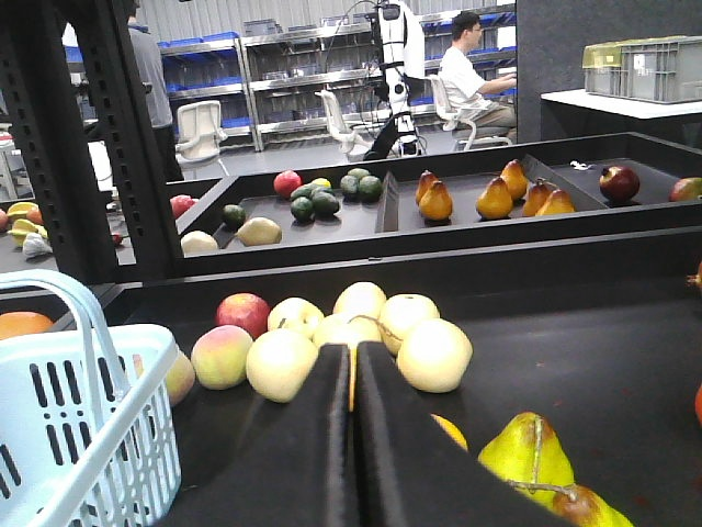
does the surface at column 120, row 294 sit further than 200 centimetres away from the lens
no
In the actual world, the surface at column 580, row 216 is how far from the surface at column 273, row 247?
Straight line: 52.1 centimetres.
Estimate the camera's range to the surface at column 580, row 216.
Approximately 90.7 centimetres.
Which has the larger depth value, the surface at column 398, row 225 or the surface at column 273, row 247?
That's the surface at column 398, row 225.
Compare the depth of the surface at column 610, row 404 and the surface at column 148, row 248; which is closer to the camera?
The surface at column 610, row 404 is nearer.
